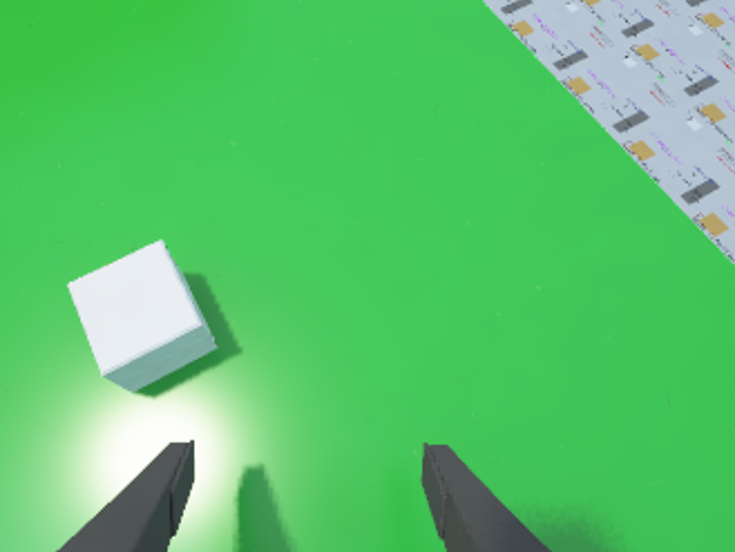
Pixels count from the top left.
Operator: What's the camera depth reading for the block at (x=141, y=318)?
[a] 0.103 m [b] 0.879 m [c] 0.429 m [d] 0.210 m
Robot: d
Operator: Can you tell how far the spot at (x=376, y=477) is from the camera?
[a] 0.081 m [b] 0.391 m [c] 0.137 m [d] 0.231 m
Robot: d
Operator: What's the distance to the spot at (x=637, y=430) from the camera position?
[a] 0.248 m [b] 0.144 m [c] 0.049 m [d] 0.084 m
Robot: a
